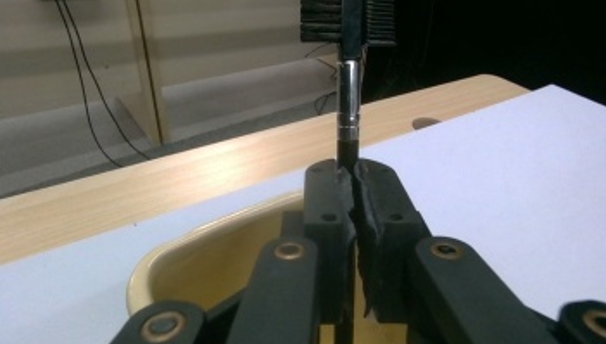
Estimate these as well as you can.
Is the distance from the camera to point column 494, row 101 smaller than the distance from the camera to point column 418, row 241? no
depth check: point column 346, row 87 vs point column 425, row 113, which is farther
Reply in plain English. Point column 425, row 113 is deeper.
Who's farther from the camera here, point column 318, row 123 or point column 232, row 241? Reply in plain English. Point column 318, row 123, I'd say.
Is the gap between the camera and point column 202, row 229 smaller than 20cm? yes
